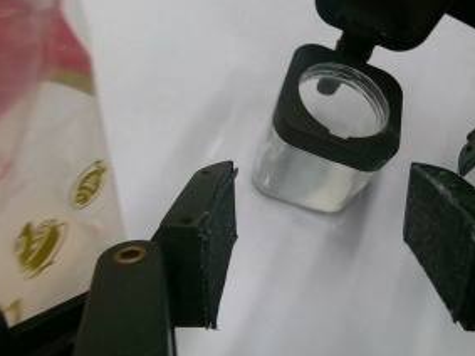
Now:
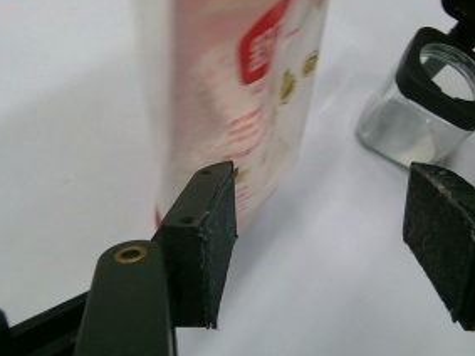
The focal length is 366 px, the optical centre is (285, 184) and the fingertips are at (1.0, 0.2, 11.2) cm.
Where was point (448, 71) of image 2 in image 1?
[344, 91]
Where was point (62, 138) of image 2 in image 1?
out of view
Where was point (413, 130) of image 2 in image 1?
[312, 175]
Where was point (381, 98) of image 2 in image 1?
[268, 141]
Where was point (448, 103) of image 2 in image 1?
[341, 146]
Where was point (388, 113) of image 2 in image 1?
[281, 158]
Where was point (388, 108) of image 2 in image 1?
[276, 154]
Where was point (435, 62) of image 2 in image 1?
[327, 84]
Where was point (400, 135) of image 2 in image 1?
[302, 177]
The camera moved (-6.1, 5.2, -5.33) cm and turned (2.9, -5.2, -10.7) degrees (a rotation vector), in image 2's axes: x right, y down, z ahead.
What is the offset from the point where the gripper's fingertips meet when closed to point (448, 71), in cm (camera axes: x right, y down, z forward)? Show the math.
In image 1: (344, 91)
Lens distortion: small
With the camera's turn undone = (344, 91) rotated by (-2.9, 5.2, 10.7) degrees = (393, 124)
Disparity in x = 393 − 448 = -55 px
Pixels from centre = 393 − 285 = 108 px
Depth = (focal length × move right − pixels from centre × move ahead) / disparity = (366 × (-6.1) − 108 × (-5.33)) / (-55) = (-2232.6 − (-575.64)) / (-55) = -1656.96 / (-55) = 30.1 cm
Right of the camera ≈ 13.5 cm
Down from the camera ≈ -9.4 cm
Offset = (right, down, depth) − fingertips = (13.5, -9.4, 30.1) − (1.0, 0.2, 11.2) = (12.5, -9.6, 18.9) cm
Would closing now pinch that exact spot? no
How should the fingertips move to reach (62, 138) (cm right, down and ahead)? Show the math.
In image 1: out of view, so can't triangulate
Estimated depth ≈ 24.3 cm
Right of the camera = (x − centre x) × depth / focal length = (62 − 285) × 24.3 / 366 = -14.8 cm
Down from the camera = (y − centre y) × depth / focal length = (138 − 184) × 24.3 / 366 = -3.1 cm
Offset = (right, down, depth) − fingertips = (-14.8, -3.1, 24.3) − (1.0, 0.2, 11.2) = (-15.8, -3.3, 13.1) cm
Would closing now pinch that exact spot? no
